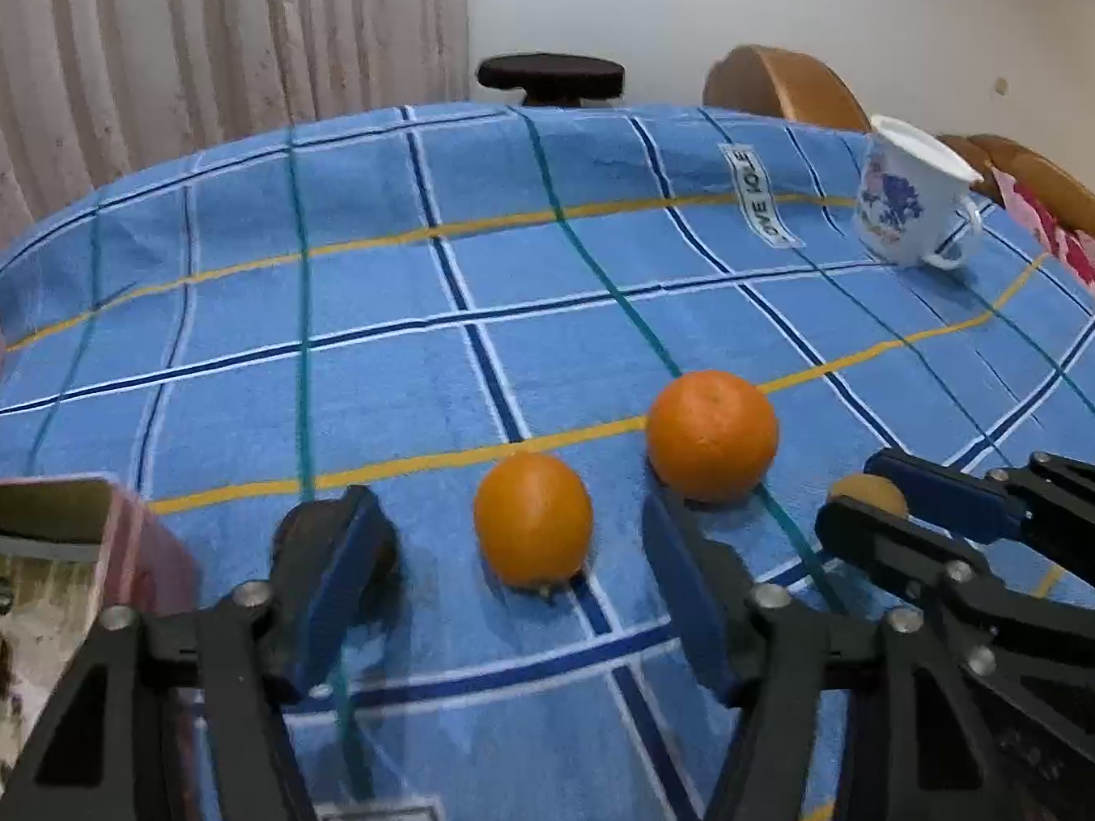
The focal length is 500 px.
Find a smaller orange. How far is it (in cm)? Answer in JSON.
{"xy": [532, 508], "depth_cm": 13.0}
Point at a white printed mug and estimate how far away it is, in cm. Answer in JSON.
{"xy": [914, 187], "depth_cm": 24.8}
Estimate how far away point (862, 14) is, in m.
1.46
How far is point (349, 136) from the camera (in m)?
0.28
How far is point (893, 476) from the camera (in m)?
0.12
